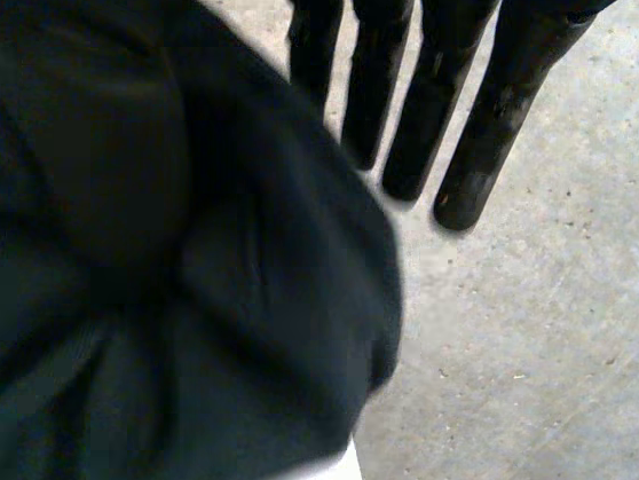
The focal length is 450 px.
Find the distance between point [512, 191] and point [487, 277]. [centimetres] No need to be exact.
11 cm
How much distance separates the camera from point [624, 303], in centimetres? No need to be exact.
60 cm
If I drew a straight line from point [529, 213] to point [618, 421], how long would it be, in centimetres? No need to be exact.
39 cm
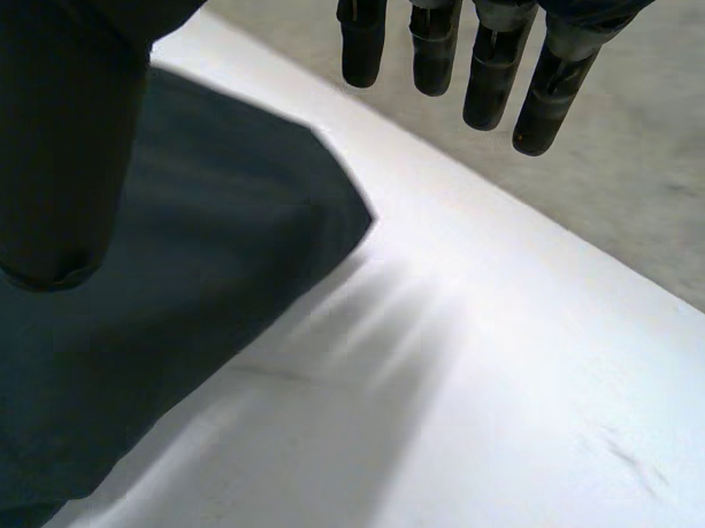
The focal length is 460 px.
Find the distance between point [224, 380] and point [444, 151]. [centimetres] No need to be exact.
53 cm
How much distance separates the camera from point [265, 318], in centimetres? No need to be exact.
23 cm
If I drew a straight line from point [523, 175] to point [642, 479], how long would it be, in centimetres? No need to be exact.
43 cm
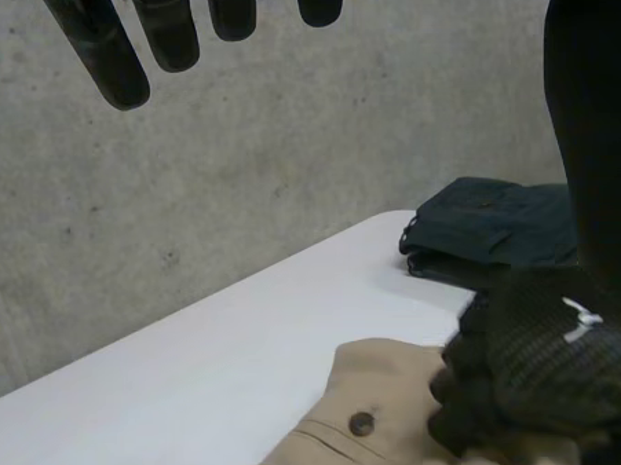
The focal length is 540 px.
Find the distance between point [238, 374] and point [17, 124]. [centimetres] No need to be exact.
37 cm
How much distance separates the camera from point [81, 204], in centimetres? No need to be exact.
66 cm
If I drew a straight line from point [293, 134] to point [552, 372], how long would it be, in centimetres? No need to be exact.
69 cm
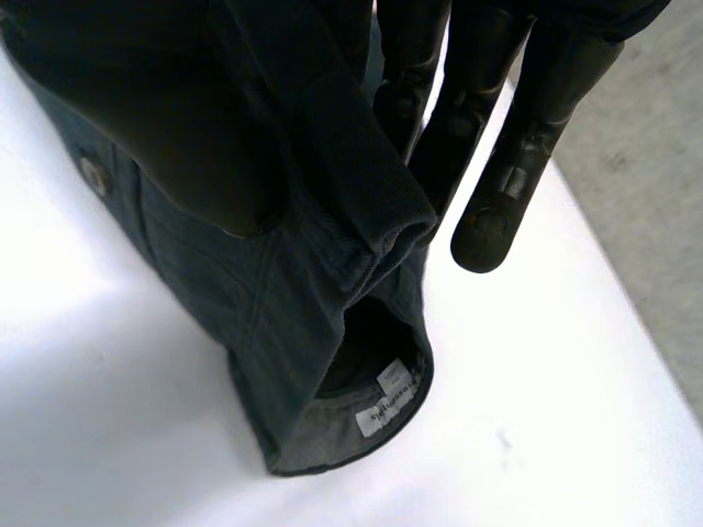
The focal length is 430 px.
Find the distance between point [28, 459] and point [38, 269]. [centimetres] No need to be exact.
9 cm
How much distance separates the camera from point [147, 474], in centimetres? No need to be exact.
21 cm
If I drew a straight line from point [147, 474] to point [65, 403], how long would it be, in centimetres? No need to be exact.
5 cm
